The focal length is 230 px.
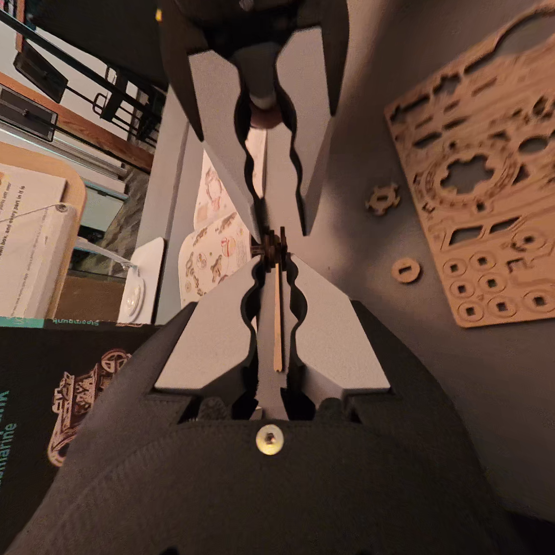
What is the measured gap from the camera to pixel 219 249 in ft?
0.856

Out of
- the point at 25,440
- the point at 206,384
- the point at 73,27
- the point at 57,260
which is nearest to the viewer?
the point at 206,384

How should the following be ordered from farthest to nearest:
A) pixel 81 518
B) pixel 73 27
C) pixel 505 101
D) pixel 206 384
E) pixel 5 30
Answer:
pixel 5 30, pixel 73 27, pixel 505 101, pixel 206 384, pixel 81 518

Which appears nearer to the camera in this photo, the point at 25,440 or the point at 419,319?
the point at 419,319

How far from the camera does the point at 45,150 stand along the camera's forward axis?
3.209m

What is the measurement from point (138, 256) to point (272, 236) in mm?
447

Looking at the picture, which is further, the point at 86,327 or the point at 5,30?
the point at 5,30

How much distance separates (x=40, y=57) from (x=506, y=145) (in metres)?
3.187

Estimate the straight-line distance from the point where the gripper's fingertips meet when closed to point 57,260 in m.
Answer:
0.312

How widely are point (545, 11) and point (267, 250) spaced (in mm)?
201

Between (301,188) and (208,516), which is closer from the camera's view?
(208,516)

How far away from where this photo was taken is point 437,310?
5.16 inches

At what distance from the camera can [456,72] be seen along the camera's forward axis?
0.489 ft

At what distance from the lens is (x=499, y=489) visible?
10.2cm

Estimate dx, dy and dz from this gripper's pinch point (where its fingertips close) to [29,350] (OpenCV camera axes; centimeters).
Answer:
(-23.8, 8.5, 7.2)

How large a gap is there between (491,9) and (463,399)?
0.768ft

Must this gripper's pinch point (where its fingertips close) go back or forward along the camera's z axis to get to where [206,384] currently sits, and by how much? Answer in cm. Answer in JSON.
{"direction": "back", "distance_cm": 8.8}

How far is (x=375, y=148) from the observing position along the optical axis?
0.178m

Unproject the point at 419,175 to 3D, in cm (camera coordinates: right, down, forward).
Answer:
(9.2, -6.6, 15.1)

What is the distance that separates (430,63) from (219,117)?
158mm

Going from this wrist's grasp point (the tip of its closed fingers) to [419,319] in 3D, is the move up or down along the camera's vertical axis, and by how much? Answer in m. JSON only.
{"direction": "down", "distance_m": 0.039}

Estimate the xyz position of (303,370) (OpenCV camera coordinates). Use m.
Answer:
(0.008, 0.028, 0.070)

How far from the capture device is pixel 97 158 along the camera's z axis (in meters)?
3.636

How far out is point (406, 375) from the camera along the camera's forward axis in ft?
0.220

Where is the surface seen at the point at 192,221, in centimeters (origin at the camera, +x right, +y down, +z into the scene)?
(-13.1, -8.7, 35.9)

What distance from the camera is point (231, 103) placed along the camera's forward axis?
12.4 cm

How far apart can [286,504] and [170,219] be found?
0.457 m
